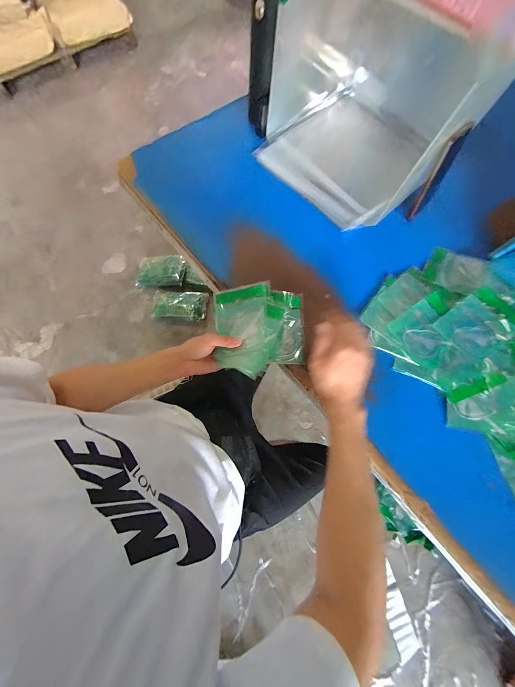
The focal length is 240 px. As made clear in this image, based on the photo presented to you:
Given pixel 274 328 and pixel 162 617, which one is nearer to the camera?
pixel 162 617

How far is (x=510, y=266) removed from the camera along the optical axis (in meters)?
0.488

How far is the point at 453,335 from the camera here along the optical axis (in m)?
0.467

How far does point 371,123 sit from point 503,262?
54.9 cm

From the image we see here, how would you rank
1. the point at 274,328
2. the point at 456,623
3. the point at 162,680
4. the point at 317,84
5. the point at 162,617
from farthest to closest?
the point at 456,623, the point at 317,84, the point at 274,328, the point at 162,617, the point at 162,680

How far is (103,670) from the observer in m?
0.146

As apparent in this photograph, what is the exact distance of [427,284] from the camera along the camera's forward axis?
50.8 centimetres

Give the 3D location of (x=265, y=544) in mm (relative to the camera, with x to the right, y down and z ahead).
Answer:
(30, 830, 984)

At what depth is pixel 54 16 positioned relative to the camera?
136.4 centimetres

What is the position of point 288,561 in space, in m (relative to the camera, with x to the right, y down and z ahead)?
(0.114, 0.818, 0.896)

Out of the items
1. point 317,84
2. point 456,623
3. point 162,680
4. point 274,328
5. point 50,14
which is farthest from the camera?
point 50,14

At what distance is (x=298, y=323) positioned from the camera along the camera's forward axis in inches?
18.38

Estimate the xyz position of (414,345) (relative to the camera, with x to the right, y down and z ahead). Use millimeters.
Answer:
(303, 3, 467)

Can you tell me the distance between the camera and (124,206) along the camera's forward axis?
4.582 ft

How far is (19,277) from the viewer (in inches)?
52.12

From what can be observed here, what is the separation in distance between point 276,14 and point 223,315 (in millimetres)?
518

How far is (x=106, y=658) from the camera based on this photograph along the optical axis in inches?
5.91

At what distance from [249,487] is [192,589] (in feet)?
1.020

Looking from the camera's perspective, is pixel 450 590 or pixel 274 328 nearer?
pixel 274 328

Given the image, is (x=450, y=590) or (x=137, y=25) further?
(x=137, y=25)

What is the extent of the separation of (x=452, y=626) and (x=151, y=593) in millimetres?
1528

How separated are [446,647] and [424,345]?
1.347 meters

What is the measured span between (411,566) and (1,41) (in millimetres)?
3647
